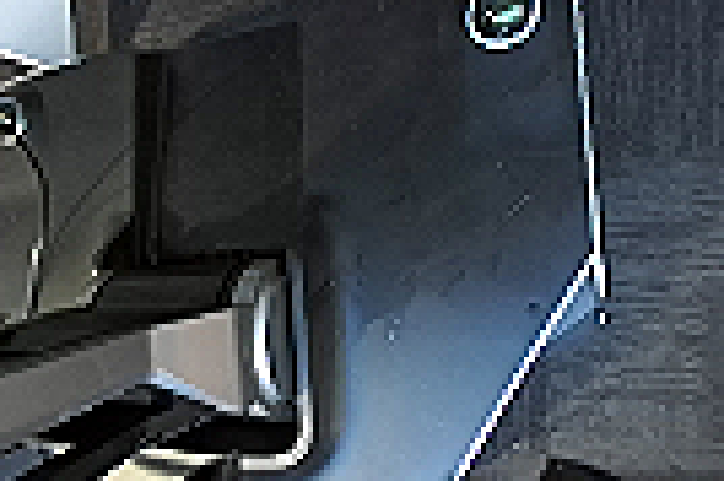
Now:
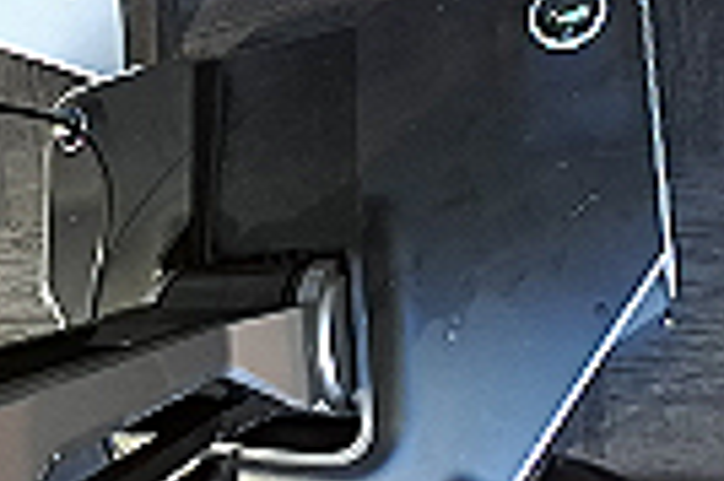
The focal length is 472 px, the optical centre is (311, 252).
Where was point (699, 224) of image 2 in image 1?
[635, 224]
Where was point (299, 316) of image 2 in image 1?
[230, 318]
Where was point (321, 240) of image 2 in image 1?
[264, 239]
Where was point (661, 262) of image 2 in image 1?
[591, 262]
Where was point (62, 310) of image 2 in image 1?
out of view
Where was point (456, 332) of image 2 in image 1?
[396, 332]
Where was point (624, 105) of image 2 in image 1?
[556, 106]
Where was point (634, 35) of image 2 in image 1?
[567, 36]
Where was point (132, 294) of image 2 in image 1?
[70, 294]
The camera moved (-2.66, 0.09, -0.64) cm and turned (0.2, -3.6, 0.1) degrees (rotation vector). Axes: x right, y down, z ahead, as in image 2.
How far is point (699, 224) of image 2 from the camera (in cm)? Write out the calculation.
In image 1: (635, 224)
Lens distortion: small
Corrected for the turn = (635, 224) rotated by (-0.2, 3.6, -0.1) degrees = (681, 224)
Disparity in x = 681 - 699 = -18 px
Pixels from centre = 681 - 311 = 370 px
Depth = (focal length * move right - pixels from centre * move ahead) / disparity = (472 * (-2.66) - 370 * (-0.64)) / (-18) = (-1255.52 - (-236.8)) / (-18) = -1018.72 / (-18) = 56.6 cm
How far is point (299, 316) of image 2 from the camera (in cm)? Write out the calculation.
In image 1: (230, 318)
Lens distortion: small
Corrected for the turn = (230, 318) rotated by (-0.2, 3.6, -0.1) degrees = (260, 319)
Disparity in x = 260 - 299 = -39 px
Pixels from centre = 260 - 311 = -51 px
Depth = (focal length * move right - pixels from centre * move ahead) / disparity = (472 * (-2.66) - (-51) * (-0.64)) / (-39) = (-1255.52 - 32.64) / (-39) = -1288.16 / (-39) = 33.0 cm
